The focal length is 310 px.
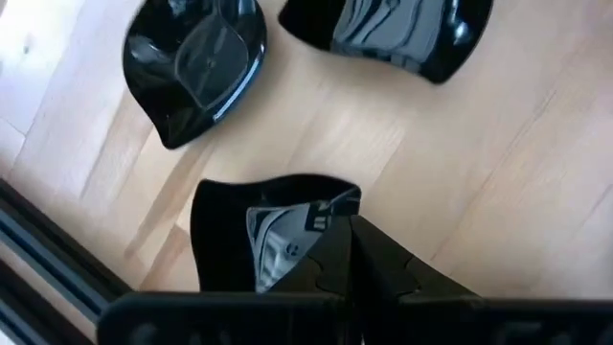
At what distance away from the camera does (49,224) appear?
22.2 cm

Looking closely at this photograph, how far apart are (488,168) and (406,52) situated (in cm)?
7.4

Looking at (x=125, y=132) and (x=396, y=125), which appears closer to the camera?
(x=396, y=125)

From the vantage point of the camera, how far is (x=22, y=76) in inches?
8.84

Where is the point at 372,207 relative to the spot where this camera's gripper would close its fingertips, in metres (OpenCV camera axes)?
(0.025, -0.001, 0.065)

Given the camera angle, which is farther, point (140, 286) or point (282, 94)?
point (140, 286)

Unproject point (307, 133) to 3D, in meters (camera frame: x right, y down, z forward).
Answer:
(-0.001, -0.025, 0.181)

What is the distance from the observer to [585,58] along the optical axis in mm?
150

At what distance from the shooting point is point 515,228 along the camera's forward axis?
0.520 feet

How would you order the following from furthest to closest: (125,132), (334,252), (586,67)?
1. (125,132)
2. (586,67)
3. (334,252)

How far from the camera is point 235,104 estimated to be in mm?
179

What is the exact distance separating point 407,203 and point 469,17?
3.66 inches

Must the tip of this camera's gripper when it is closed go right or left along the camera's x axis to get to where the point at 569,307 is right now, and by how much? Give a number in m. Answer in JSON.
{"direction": "right", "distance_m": 0.019}

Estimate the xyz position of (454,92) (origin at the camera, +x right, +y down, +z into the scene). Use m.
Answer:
(0.077, -0.044, 0.163)

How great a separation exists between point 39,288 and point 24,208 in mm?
60

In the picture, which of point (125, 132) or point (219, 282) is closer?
point (219, 282)

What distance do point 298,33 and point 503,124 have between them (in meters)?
0.114

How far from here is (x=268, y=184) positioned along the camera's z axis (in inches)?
6.61

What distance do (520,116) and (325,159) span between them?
10.3 centimetres

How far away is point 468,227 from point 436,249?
0.021 m

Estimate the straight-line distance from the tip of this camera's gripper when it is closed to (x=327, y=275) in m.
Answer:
0.046

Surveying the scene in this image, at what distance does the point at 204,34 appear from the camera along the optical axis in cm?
17.5

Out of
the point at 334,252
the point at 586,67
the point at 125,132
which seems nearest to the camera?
the point at 334,252

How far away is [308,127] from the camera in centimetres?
18.1

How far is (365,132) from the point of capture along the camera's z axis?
0.174 m

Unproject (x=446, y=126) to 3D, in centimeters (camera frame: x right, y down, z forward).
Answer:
(7.3, -2.6, 16.4)

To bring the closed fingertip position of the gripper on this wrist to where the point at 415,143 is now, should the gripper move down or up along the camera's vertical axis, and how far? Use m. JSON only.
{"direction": "up", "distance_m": 0.037}
